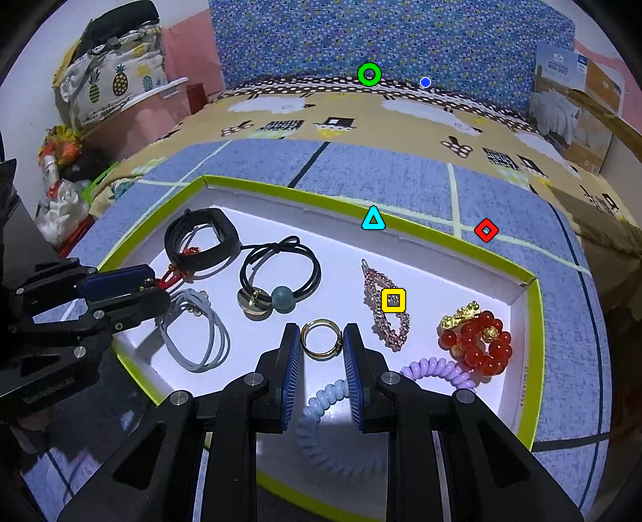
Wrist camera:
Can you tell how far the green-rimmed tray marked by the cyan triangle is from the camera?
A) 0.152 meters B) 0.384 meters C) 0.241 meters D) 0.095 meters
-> A
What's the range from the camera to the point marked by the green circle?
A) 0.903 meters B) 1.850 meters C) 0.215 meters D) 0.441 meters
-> A
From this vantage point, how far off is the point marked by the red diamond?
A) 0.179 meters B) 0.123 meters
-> A
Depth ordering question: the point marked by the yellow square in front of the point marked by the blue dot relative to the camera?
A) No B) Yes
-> B
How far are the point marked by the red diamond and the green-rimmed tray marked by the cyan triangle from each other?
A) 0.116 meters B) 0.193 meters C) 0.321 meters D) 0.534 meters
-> A
